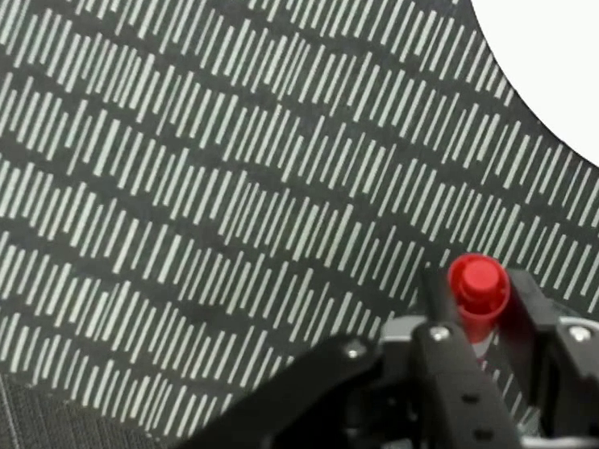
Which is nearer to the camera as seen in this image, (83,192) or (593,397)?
(593,397)

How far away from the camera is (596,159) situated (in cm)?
25.5

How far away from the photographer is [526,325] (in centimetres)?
13.2

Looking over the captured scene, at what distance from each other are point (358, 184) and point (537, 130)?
8.5 cm

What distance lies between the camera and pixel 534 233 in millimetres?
262

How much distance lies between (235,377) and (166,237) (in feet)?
0.240

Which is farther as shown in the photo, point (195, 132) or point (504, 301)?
point (195, 132)

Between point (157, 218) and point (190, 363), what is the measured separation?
0.069m

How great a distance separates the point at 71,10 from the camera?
0.952ft

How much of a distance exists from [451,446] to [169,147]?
0.227 metres

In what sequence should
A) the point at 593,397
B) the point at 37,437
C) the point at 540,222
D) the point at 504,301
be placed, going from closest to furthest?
the point at 593,397
the point at 504,301
the point at 540,222
the point at 37,437

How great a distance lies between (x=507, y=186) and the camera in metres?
0.263

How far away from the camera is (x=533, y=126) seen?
10.30 inches

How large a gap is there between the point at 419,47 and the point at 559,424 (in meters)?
0.195

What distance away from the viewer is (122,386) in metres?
0.289

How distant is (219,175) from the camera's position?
0.282m

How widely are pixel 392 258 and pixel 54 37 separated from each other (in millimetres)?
187

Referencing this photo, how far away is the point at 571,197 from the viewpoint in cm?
25.9

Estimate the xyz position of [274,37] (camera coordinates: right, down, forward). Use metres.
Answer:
(-0.011, -0.086, 0.278)

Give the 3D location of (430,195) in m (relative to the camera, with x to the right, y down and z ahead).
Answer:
(0.061, -0.013, 0.268)

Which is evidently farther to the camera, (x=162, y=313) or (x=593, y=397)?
(x=162, y=313)

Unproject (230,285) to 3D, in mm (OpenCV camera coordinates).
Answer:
(-32, 29, 281)

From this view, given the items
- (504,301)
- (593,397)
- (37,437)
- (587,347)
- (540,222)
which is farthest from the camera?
(37,437)
